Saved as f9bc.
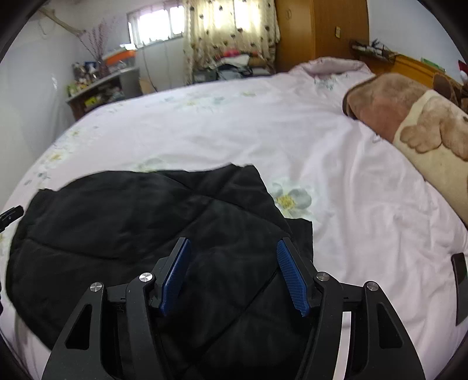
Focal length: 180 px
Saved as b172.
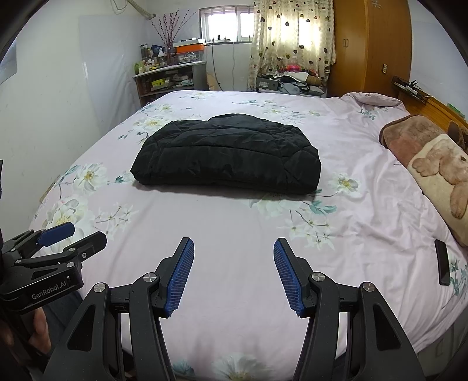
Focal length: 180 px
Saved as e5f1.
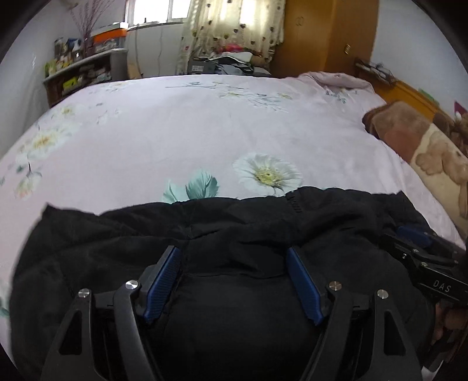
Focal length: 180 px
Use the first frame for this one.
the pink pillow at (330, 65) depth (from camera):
67.0 centimeters
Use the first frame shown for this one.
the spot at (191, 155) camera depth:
36.6 centimeters
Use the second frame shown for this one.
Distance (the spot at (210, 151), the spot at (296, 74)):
163.6 centimeters
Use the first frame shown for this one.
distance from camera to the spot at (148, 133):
46.9 centimeters
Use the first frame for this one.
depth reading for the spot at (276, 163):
31.8 centimeters
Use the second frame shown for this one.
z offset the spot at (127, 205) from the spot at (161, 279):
33.2 centimeters
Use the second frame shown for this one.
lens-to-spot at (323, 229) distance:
35.7 centimeters
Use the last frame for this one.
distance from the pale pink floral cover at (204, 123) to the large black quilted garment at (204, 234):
29.2 centimeters
